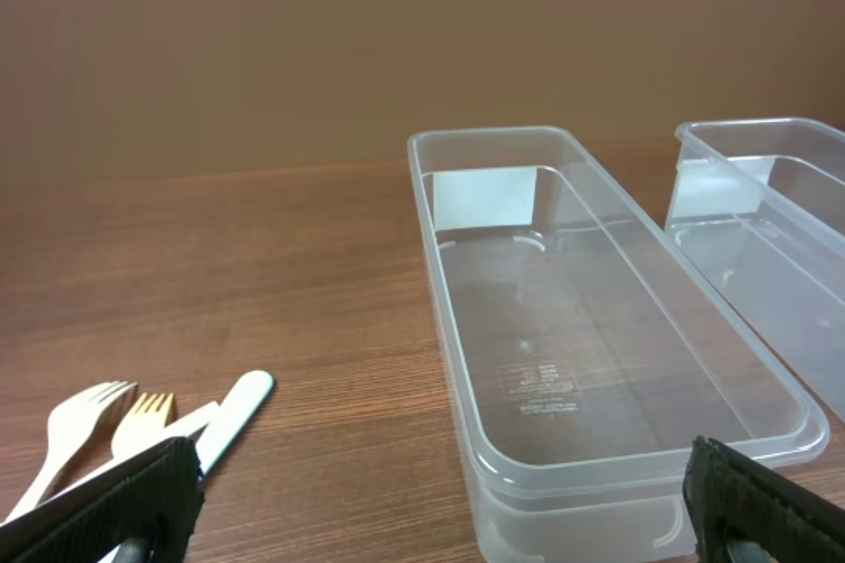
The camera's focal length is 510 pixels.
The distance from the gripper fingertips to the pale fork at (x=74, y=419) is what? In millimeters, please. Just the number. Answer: 287
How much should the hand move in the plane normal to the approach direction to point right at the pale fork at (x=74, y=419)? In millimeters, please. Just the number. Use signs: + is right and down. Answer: [-210, 124]
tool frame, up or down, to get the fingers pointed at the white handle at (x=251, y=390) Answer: down
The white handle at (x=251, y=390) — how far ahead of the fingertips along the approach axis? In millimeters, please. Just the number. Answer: 181
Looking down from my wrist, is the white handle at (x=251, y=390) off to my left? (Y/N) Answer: Y
